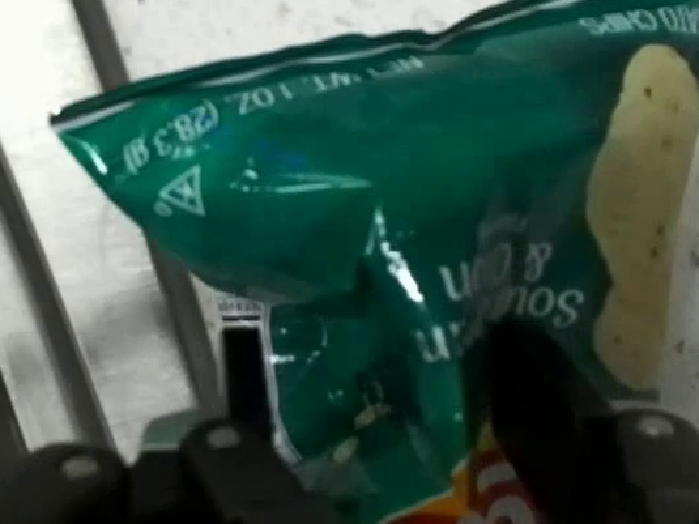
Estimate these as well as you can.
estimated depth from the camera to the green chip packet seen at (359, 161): 14 cm
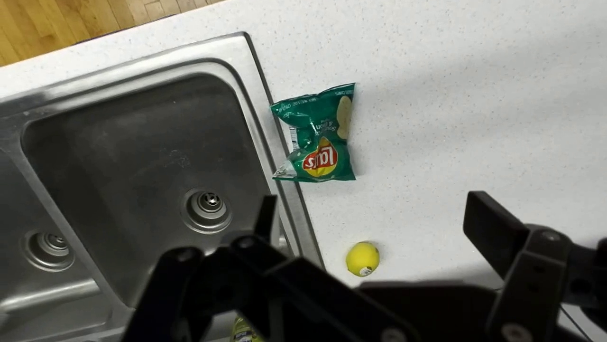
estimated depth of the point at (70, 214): 62 cm
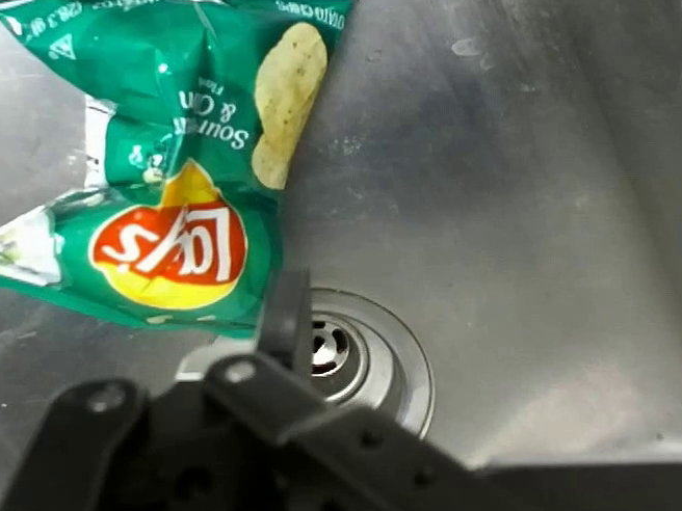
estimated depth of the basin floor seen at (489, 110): 32 cm
